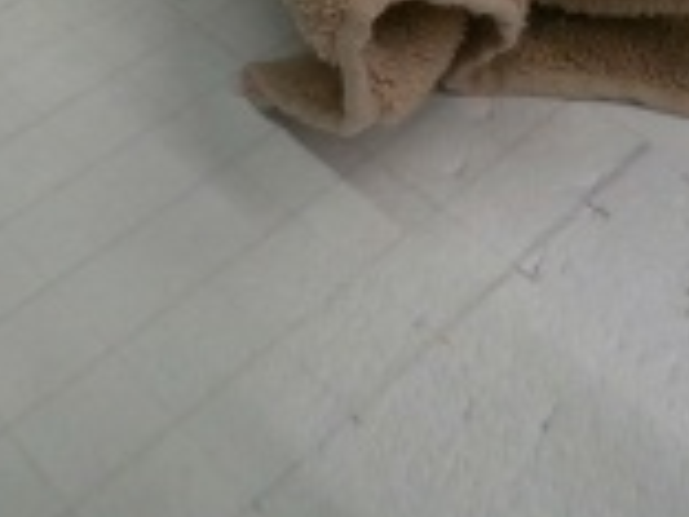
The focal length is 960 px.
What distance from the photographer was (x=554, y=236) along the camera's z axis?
0.656ft

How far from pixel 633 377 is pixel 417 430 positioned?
0.041 m

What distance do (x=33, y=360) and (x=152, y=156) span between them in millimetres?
53

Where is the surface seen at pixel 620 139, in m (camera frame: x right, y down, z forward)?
(0.059, -0.027, 0.217)

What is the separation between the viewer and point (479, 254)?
0.641 feet

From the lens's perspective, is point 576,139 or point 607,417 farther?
point 576,139

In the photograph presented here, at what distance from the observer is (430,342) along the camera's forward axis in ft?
0.600

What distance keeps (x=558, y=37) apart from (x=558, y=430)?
0.310ft

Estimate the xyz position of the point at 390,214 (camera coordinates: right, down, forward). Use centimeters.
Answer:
(0.9, -0.9, 20.0)

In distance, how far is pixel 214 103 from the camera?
21.4cm

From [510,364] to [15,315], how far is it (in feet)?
0.303

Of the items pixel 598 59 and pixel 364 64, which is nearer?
pixel 364 64

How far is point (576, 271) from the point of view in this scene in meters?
0.195

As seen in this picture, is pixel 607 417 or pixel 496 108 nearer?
pixel 607 417

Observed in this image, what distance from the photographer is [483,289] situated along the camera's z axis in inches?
7.52

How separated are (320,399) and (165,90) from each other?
0.084m

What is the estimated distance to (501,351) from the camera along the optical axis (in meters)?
0.183

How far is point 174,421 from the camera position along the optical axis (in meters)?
0.169

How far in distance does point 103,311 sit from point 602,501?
0.304 feet

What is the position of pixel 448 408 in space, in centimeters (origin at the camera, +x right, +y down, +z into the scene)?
(1.7, 2.6, 17.5)

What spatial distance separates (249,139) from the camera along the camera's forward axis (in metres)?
0.209
